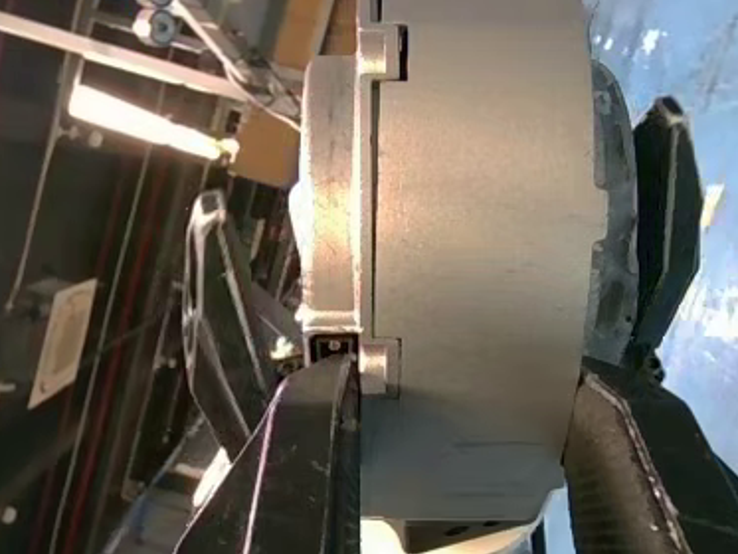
Depth of the point at [586, 163] from the viewer? Roughly is fine.

89 millimeters.

Determine whether the point at [632, 448] is located at a distance greater than 100 millimeters from the camera. True or false?

False.

Okay, the point at [566, 8] versus the point at [707, 481]: which one's closer to the camera?

The point at [707, 481].

Next, the distance between the point at [632, 448] and the point at [612, 184]. Roughly is fine.

44 millimeters.

